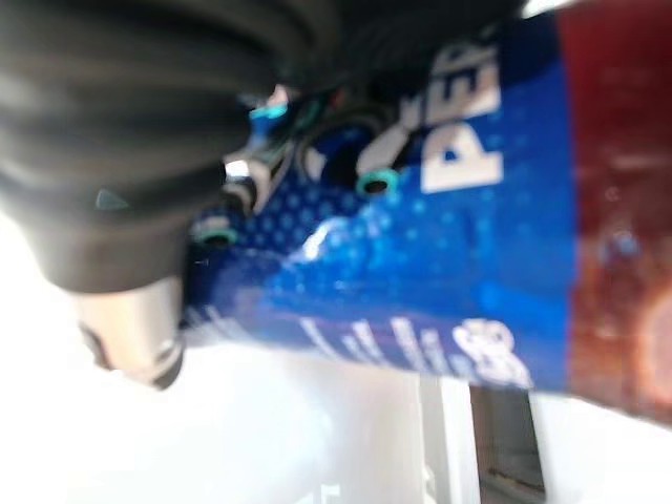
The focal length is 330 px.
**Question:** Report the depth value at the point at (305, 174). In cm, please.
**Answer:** 7.4 centimeters.

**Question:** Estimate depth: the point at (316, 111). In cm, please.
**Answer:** 7.5 centimeters.

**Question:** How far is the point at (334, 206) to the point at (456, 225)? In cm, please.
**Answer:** 2.6 centimeters.

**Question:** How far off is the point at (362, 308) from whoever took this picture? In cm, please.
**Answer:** 7.3 centimeters.

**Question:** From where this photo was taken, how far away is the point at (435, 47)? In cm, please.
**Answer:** 6.8 centimeters.

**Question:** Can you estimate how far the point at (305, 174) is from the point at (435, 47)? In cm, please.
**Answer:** 3.7 centimeters.

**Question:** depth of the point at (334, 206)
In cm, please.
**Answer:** 7.6 centimeters.

